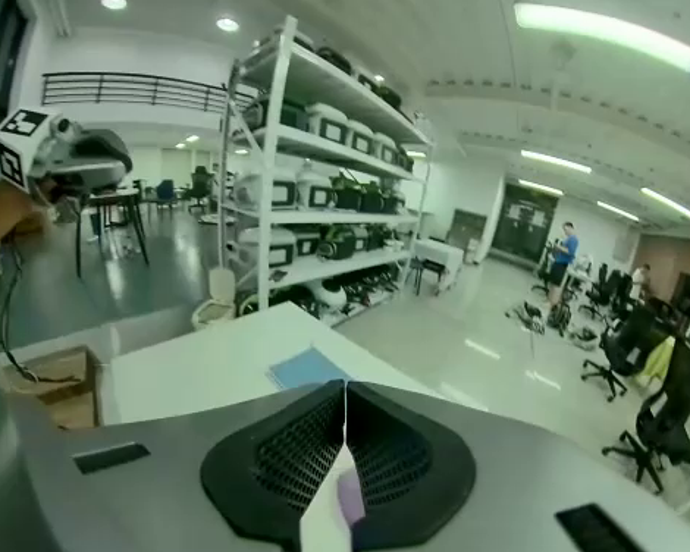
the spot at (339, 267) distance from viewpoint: 166 centimeters.
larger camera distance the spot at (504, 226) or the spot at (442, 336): The spot at (504, 226).
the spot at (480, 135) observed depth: 358 centimeters.
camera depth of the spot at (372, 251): 227 centimeters.
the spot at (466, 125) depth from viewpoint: 338 centimeters.
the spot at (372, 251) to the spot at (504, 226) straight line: 519 centimeters.
